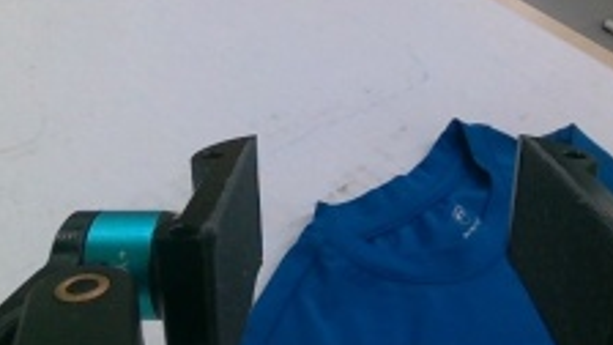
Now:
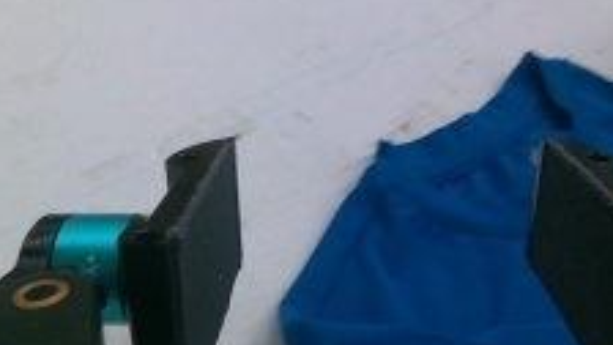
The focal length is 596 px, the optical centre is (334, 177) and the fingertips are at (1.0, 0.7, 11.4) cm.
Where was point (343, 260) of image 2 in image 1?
[283, 305]
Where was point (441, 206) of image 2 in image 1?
[371, 258]
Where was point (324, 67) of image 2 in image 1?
[273, 135]
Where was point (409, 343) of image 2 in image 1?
out of view
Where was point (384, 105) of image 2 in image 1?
[325, 169]
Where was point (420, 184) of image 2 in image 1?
[353, 239]
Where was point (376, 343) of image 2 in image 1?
out of view
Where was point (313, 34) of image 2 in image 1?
[264, 105]
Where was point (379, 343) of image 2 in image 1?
out of view
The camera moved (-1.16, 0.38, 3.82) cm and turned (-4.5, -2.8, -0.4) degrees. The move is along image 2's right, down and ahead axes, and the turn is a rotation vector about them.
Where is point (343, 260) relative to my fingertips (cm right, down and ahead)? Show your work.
Same point in image 1: (283, 305)
Lens distortion: small
Corrected for the turn = (283, 305) rotated by (4.5, 2.8, 0.4) degrees = (312, 256)
Disparity in x = 312 - 343 = -31 px
Pixels from centre = 312 - 334 = -22 px
Depth = (focal length × move right - pixels from centre × move ahead) / disparity = (596 × (-1.16) - (-22) × 3.82) / (-31) = (-691.36 - (-84.04)) / (-31) = -607.32 / (-31) = 19.6 cm
Right of the camera = (x - centre x) × depth / focal length = (343 - 334) × 19.6 / 596 = 0.3 cm
Down from the camera = (y - centre y) × depth / focal length = (260 - 177) × 19.6 / 596 = 2.7 cm
From the fingertips = (right, down, depth) - fingertips = (0.3, 2.7, 19.6) - (1.0, 0.7, 11.4) = (-0.7, 2.0, 8.2) cm
Would the fingertips close on that exact spot? no
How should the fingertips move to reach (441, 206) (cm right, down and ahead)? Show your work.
Same point in image 1: (371, 258)
Lens distortion: small
Corrected for the turn = (371, 258) rotated by (4.5, 2.8, 0.4) degrees = (400, 211)
Disparity in x = 400 - 441 = -41 px
Pixels from centre = 400 - 334 = 66 px
Depth = (focal length × move right - pixels from centre × move ahead) / disparity = (596 × (-1.16) - 66 × 3.82) / (-41) = (-691.36 - 252.12) / (-41) = -943.48 / (-41) = 23.0 cm
Right of the camera = (x - centre x) × depth / focal length = (441 - 334) × 23.0 / 596 = 4.1 cm
Down from the camera = (y - centre y) × depth / focal length = (206 - 177) × 23.0 / 596 = 1.1 cm
From the fingertips = (right, down, depth) - fingertips = (4.1, 1.1, 23.0) - (1.0, 0.7, 11.4) = (3.1, 0.4, 11.6) cm
Would the fingertips close on that exact spot? no
